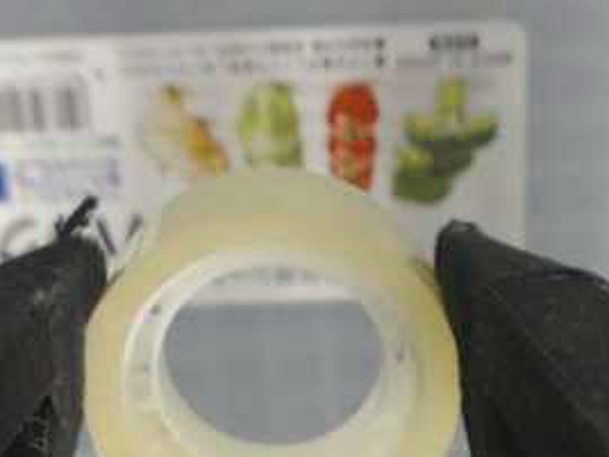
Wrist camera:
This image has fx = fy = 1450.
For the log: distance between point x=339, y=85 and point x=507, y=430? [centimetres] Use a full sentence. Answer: The estimated distance from point x=507, y=430 to point x=339, y=85 is 14.5 centimeters.
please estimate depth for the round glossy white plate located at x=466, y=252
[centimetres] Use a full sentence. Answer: I can't tell, because I don't see any round glossy white plate.
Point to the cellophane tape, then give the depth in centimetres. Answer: x=273, y=362, 29.1 centimeters
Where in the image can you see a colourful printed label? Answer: x=282, y=123
